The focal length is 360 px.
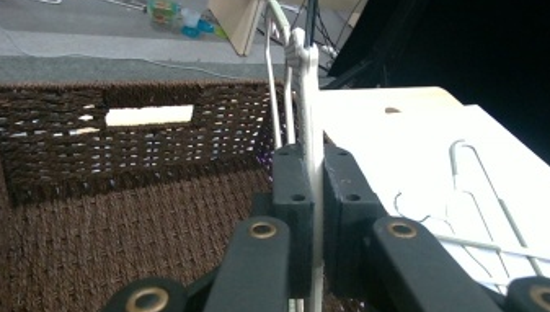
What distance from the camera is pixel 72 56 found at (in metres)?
1.502

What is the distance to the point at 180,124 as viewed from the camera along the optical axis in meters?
0.355

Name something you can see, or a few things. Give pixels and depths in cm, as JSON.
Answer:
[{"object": "empty basket", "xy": [98, 222], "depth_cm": 32.4}]

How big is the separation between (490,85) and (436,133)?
2.679ft

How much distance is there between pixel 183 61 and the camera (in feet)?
5.663

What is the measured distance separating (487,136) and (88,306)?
0.722 metres

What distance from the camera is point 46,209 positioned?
31.7 cm

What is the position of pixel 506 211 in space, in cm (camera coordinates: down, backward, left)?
(8.5, -53.7, -35.7)

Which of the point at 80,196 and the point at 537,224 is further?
the point at 537,224

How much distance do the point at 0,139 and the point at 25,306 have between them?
5.03 inches

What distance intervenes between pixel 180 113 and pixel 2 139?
0.150 metres

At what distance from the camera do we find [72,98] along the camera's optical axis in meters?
0.282

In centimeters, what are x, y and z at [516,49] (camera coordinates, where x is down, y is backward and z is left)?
(-36.1, -117.4, -82.2)

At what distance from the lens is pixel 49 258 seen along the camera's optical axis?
0.291 meters

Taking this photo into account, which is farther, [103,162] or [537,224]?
[537,224]

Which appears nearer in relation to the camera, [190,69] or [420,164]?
[420,164]

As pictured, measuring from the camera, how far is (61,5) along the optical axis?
68.31 inches

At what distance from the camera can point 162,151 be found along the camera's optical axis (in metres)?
0.366
